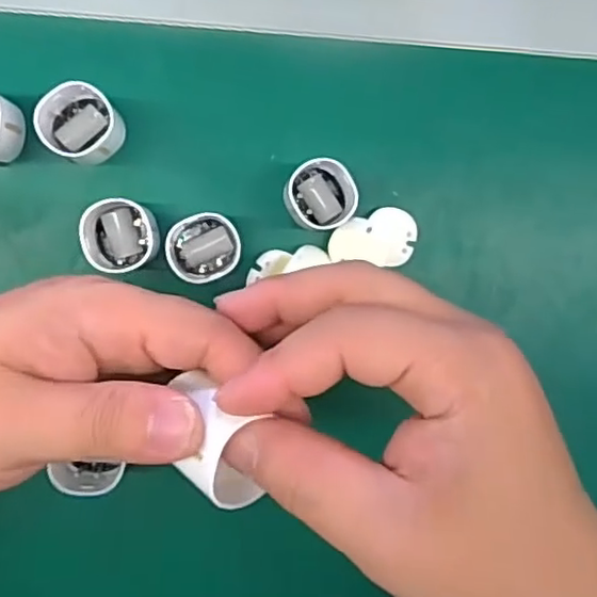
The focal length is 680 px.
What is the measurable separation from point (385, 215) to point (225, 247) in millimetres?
78

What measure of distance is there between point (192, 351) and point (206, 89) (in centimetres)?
16.0

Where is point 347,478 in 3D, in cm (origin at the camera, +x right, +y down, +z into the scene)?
(1.4, 4.9, 19.1)

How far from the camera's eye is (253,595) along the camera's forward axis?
0.340 metres

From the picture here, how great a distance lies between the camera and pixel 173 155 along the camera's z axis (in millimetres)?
324

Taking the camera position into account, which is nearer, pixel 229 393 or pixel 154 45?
pixel 229 393

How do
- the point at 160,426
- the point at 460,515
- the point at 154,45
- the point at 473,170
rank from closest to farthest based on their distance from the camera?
1. the point at 460,515
2. the point at 160,426
3. the point at 154,45
4. the point at 473,170

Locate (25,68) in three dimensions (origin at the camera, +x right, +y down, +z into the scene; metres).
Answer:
(-0.127, -0.108, 0.319)

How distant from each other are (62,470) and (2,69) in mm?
183

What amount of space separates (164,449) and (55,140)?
0.156 metres

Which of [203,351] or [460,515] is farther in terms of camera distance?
[203,351]

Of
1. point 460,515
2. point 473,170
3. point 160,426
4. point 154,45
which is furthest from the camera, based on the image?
point 473,170

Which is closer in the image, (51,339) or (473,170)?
(51,339)

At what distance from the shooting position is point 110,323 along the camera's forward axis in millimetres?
213

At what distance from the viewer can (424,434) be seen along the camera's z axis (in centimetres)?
18.8

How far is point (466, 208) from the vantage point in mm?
340

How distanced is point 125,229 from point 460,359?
0.173 metres

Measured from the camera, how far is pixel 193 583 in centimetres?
34.3

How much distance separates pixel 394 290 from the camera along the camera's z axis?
21.3cm

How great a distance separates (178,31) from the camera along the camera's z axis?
31.8 cm

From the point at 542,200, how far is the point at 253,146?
0.154m

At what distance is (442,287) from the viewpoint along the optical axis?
1.098ft

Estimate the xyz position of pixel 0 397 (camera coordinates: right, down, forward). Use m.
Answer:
(-0.084, 0.027, 0.202)
